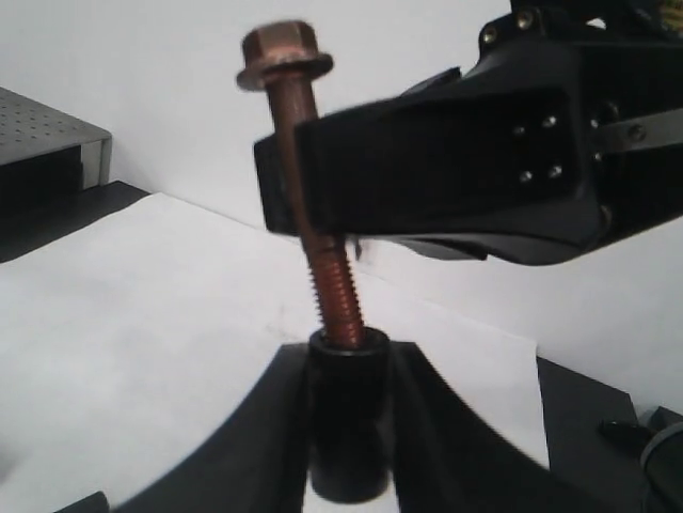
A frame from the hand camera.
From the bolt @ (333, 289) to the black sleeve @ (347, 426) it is 2.7 centimetres.
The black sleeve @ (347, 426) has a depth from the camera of 10.5 centimetres.
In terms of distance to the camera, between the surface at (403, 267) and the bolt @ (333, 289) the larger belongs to the surface at (403, 267).
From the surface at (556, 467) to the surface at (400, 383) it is 50.3 centimetres.
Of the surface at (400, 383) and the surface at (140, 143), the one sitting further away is the surface at (140, 143).
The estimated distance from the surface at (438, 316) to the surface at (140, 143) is 49.5 centimetres.
